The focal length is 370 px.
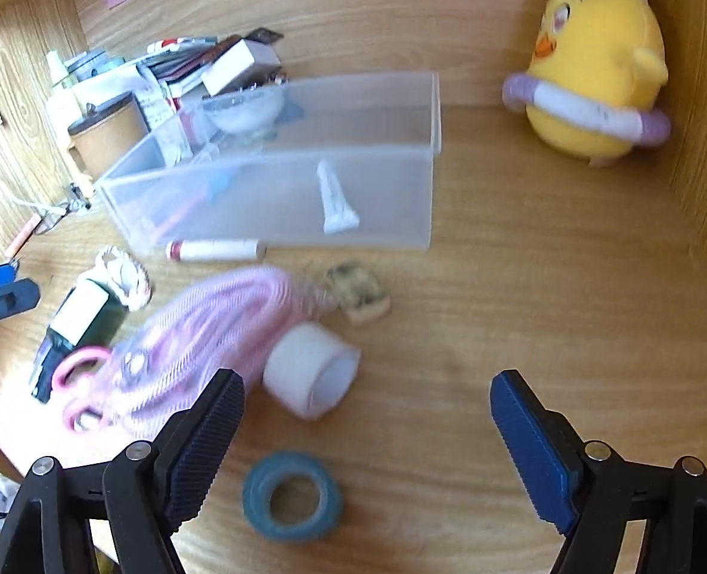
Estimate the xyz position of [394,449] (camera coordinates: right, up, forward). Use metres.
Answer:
(0.018, -0.070, 0.149)

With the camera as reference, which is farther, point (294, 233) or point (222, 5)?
point (222, 5)

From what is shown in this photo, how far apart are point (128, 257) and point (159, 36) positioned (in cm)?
36.7

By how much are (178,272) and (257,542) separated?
0.651 ft

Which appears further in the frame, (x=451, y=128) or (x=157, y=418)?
(x=451, y=128)

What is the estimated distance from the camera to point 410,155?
178 millimetres

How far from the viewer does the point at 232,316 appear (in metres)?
0.18

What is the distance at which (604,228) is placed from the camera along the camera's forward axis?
0.22m

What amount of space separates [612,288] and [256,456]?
21.7 cm

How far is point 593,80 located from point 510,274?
16.8 cm

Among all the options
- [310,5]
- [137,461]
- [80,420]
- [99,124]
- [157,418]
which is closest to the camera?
[137,461]

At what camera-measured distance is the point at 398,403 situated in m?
0.16

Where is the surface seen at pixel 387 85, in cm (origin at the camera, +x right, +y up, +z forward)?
(2.8, 17.5, 28.7)

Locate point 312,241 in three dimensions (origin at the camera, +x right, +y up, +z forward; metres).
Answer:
(-0.028, 0.030, 0.244)

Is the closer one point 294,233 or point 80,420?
point 80,420

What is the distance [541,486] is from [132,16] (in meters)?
0.65

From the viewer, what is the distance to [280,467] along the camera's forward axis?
135mm

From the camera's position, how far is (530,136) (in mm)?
317

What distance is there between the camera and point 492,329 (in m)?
0.18

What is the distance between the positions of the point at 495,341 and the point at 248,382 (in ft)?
0.40

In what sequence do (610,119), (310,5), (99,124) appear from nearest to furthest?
(610,119), (99,124), (310,5)

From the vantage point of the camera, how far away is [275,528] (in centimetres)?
11.6

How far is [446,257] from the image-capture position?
22.2 cm
